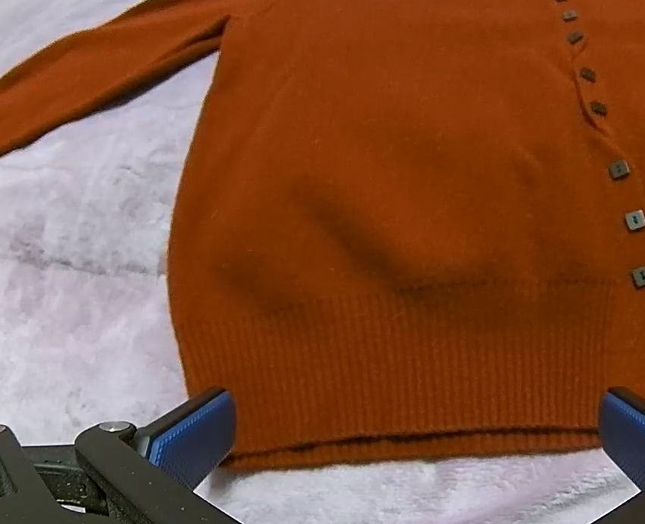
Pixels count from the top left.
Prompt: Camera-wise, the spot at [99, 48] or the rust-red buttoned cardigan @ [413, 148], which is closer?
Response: The rust-red buttoned cardigan @ [413, 148] is nearer the lens.

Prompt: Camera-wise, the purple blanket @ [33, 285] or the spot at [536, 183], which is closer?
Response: The spot at [536, 183] is nearer the lens.

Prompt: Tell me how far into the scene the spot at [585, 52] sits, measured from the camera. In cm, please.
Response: Roughly 30.6 cm.

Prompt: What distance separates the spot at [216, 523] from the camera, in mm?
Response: I'd estimate 71 mm.

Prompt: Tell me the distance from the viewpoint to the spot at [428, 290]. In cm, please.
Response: Roughly 25.4 cm from the viewpoint.

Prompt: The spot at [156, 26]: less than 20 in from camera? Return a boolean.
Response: True

